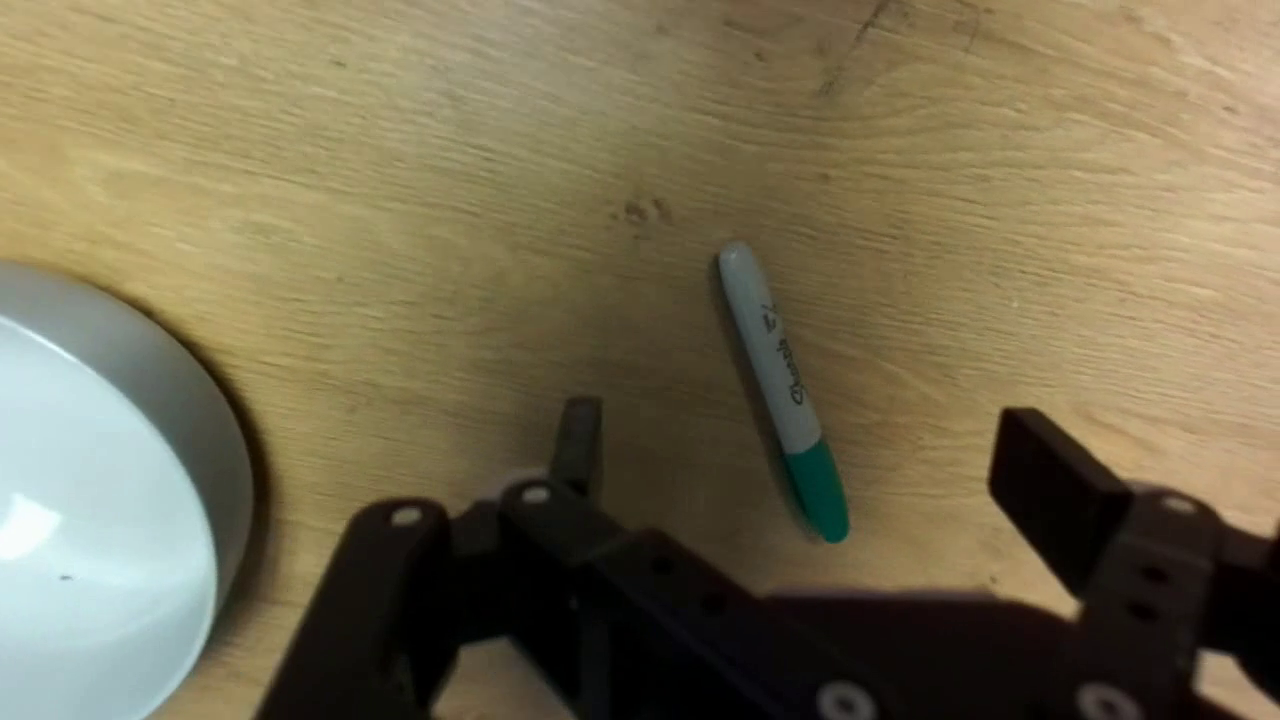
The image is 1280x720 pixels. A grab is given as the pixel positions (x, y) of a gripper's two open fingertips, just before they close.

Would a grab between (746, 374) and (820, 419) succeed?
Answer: No

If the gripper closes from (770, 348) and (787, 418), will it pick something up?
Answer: No

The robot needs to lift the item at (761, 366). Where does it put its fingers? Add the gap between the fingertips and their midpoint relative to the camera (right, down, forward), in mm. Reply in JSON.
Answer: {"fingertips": [[739, 415], [829, 380]], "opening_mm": 39, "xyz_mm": [57, 14, 300]}

